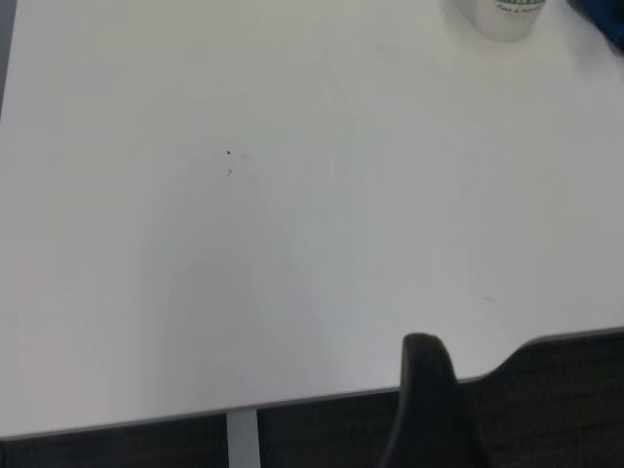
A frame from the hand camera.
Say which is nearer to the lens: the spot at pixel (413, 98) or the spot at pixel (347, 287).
the spot at pixel (347, 287)
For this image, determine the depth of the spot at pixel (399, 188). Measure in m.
0.55 m
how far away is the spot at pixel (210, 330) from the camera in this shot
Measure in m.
0.50 m
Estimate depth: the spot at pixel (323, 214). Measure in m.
0.54 m
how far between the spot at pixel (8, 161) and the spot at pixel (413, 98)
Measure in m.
0.40 m
